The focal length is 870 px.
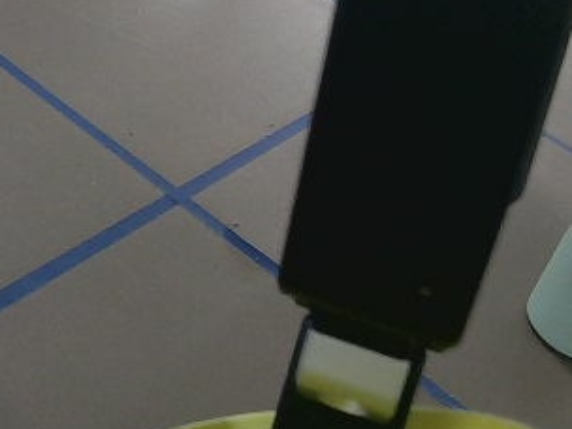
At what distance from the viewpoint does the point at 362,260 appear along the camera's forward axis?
0.446 ft

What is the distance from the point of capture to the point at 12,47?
0.584 meters

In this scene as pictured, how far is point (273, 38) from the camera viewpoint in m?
0.752

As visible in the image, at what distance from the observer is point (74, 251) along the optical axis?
18.18 inches

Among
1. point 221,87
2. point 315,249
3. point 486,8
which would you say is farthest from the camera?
point 221,87

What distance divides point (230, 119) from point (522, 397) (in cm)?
27.0

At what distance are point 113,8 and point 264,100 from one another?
0.468ft

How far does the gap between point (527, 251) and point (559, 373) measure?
0.122 m

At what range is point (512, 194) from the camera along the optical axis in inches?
5.00

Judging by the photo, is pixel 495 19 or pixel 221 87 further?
pixel 221 87

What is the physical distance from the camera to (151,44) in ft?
2.163

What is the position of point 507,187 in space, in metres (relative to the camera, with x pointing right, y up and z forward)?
(0.031, 0.004, 0.125)

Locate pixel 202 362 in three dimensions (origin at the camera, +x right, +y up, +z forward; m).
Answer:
(-0.042, -0.074, 0.440)

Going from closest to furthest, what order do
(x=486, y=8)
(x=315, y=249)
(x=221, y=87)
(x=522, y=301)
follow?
(x=486, y=8), (x=315, y=249), (x=522, y=301), (x=221, y=87)

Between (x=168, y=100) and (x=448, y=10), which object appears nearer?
(x=448, y=10)

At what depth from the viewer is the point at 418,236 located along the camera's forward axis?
0.131 m

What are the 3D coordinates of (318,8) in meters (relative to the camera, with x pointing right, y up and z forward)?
(0.032, 0.200, 0.840)

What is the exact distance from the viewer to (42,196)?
1.589 feet

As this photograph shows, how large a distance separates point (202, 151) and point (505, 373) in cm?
23.7

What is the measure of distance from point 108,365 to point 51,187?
0.127 metres

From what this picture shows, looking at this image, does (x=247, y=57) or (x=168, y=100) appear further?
(x=247, y=57)

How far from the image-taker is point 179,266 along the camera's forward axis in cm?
48.5
